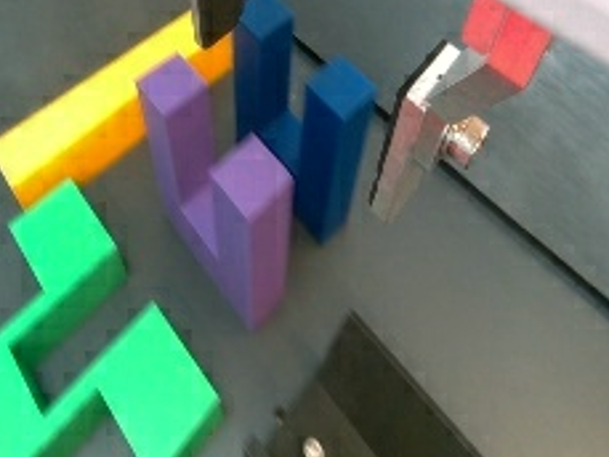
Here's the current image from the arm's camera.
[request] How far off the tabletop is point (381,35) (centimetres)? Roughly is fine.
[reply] It's 4 centimeters up.
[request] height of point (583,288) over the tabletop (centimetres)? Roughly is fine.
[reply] Its height is 0 centimeters.
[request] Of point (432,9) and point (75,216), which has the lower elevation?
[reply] Point (75,216) is lower.
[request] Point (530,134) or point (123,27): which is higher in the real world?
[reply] Point (530,134) is higher.
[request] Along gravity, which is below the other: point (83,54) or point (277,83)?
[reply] Point (83,54) is lower.
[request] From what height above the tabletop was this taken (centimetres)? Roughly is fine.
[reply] It's 26 centimeters up.
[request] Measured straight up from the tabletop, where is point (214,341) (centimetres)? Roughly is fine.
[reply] Its height is 0 centimeters.
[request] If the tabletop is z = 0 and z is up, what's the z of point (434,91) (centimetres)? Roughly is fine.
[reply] It's 19 centimeters up.
